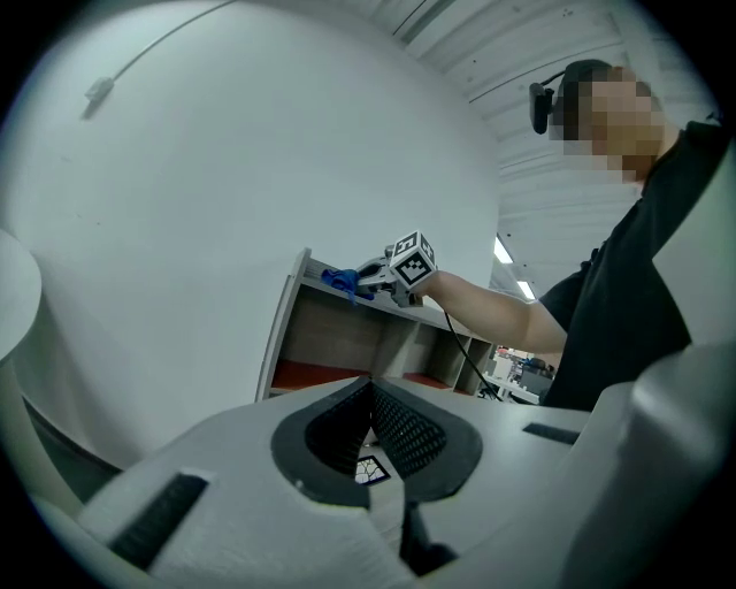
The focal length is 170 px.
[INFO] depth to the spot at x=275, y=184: 14.5 in
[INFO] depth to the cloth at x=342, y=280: 14.4 in
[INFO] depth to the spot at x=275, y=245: 15.2 in
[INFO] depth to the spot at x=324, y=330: 18.0 in
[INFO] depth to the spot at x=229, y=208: 12.8 in
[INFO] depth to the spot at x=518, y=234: 84.4 in
